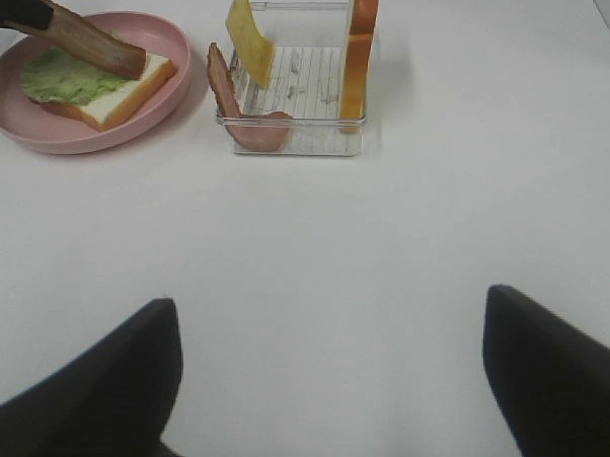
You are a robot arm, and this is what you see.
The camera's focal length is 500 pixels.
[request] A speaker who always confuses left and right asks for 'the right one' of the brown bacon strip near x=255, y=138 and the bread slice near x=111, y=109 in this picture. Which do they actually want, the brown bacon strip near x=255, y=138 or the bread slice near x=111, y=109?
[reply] the bread slice
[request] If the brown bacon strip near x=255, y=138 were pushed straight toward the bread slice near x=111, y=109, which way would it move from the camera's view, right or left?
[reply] left
